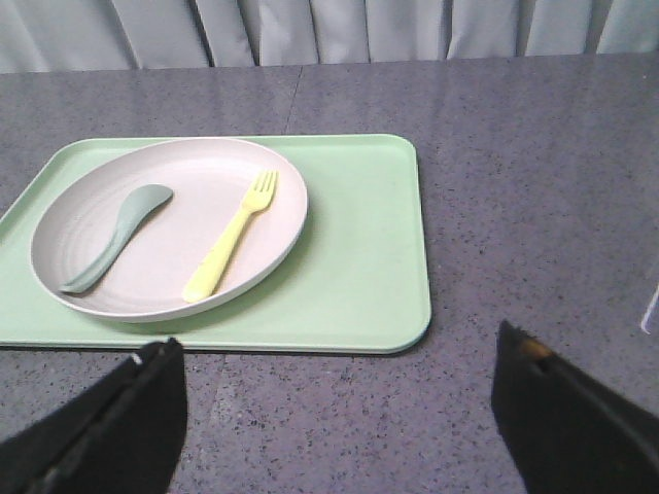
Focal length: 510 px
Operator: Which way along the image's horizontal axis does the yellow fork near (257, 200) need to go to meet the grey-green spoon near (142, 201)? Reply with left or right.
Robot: left
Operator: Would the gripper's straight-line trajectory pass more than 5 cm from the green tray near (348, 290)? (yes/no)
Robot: yes
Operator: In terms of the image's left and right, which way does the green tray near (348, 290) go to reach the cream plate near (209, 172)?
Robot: left
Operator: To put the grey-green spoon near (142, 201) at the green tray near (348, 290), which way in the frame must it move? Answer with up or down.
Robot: down
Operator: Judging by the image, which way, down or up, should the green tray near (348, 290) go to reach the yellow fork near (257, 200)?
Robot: up
